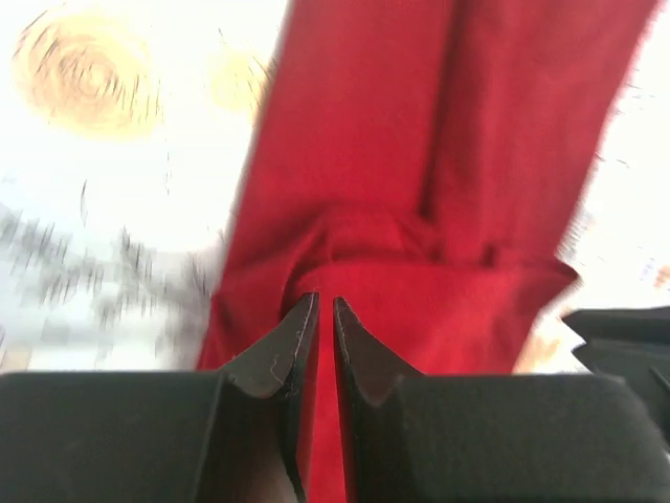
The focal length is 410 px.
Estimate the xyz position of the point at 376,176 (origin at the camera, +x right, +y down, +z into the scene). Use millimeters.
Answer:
(22, -35, 185)

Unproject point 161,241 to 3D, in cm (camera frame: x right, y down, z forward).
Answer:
(-5.8, -0.5, 14.4)

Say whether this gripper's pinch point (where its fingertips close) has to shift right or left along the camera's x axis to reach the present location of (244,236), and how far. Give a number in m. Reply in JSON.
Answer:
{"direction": "left", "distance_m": 0.031}

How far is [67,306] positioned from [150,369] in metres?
0.04

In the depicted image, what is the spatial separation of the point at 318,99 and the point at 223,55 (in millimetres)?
39

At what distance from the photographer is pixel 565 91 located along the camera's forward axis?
251mm

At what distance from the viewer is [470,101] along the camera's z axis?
0.20 m

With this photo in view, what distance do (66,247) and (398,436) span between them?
0.411 feet

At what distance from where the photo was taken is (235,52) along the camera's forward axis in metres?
0.14

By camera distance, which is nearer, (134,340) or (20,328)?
(20,328)

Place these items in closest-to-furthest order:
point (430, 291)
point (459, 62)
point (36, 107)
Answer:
1. point (36, 107)
2. point (459, 62)
3. point (430, 291)

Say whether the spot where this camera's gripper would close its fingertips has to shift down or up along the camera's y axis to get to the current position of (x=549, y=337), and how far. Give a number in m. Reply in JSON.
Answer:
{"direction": "down", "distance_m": 0.056}

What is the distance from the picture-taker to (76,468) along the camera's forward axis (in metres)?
0.03

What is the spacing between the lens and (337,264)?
0.580 feet

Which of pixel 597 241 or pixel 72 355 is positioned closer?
pixel 72 355

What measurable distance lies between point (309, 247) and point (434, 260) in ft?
0.26

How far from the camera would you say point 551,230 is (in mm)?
290

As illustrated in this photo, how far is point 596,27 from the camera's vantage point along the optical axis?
0.802 ft

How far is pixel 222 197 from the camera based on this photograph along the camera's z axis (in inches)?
5.96

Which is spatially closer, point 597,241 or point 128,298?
point 128,298

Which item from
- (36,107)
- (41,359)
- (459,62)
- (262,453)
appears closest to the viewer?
(262,453)

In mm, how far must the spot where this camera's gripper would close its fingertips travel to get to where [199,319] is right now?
52

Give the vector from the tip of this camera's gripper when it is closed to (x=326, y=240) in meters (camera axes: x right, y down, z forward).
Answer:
(0.001, -0.024, 0.022)

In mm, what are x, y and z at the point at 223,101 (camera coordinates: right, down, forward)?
(-35, -53, 140)

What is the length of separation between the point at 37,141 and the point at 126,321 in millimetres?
65

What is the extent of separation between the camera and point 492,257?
0.25 meters

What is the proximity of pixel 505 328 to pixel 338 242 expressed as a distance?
174mm
